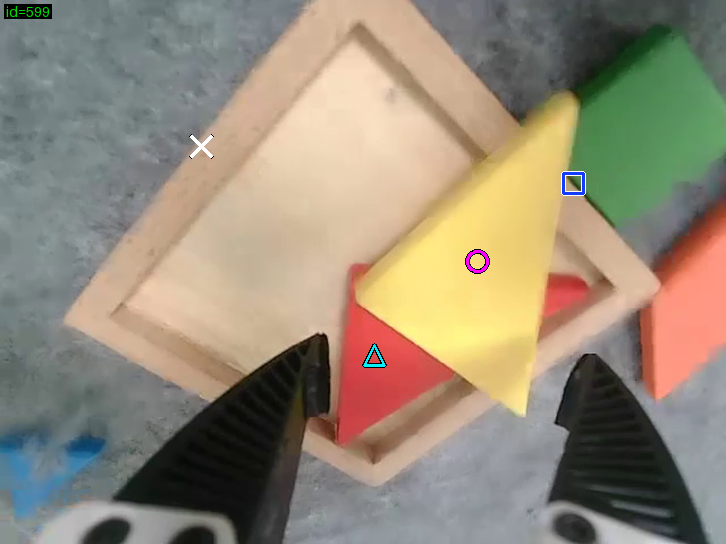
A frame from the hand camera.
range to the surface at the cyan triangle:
15.5cm.
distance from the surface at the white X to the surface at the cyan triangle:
7.7cm.
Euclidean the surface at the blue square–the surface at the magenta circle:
3.2cm.
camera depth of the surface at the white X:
11.8cm.
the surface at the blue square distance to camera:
13.1cm.
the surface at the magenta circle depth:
13.0cm.
